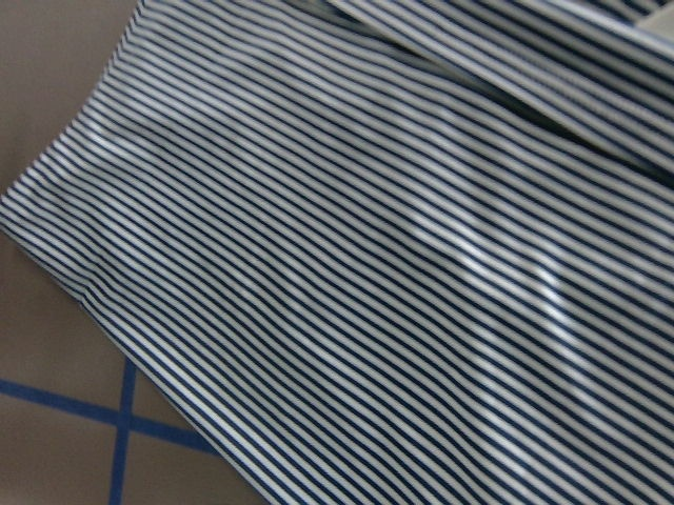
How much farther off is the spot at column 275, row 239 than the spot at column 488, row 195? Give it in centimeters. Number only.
4.6
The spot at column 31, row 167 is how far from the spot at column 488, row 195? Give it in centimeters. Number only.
32.9
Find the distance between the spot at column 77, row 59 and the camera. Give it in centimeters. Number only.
35.2
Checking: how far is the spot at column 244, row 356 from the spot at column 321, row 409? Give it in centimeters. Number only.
5.8
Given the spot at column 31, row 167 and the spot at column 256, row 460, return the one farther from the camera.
spot at column 31, row 167
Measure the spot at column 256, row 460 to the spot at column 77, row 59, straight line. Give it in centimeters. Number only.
30.5
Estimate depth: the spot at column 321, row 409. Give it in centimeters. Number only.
27.6
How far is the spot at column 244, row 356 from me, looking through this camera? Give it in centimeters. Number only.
29.6
